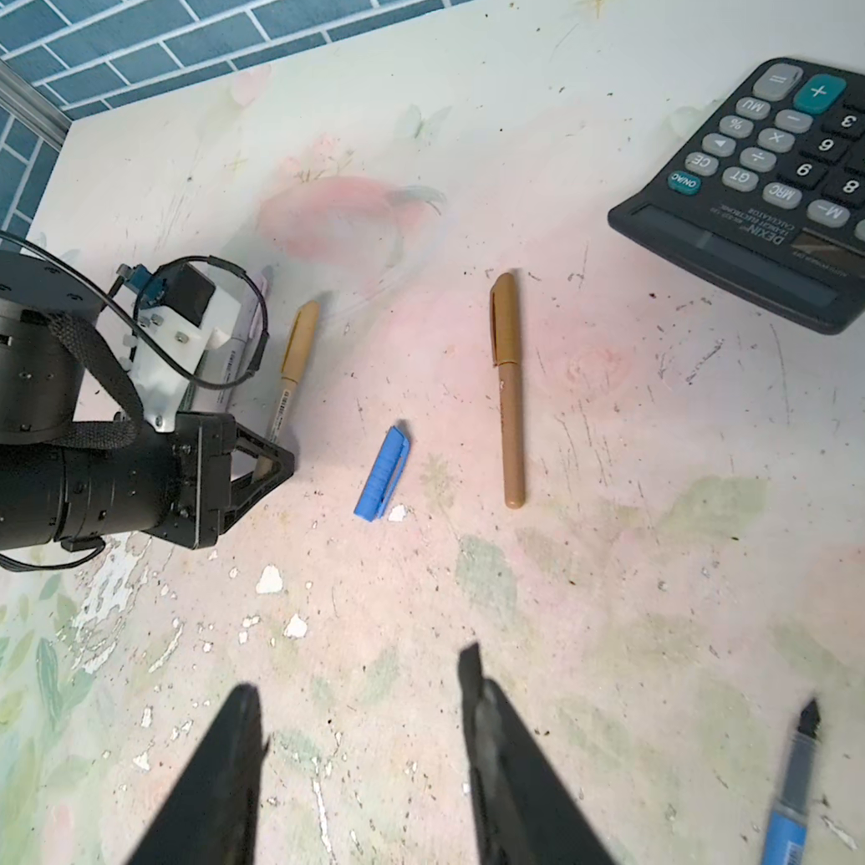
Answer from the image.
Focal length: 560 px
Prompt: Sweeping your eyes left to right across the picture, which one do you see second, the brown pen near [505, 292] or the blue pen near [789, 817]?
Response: the blue pen

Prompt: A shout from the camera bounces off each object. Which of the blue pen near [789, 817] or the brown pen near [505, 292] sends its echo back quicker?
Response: the blue pen

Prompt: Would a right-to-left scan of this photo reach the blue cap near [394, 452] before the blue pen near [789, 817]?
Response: no

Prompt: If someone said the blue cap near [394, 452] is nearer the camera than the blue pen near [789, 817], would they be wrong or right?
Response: wrong

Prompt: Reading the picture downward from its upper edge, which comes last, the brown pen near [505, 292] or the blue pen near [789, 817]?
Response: the blue pen

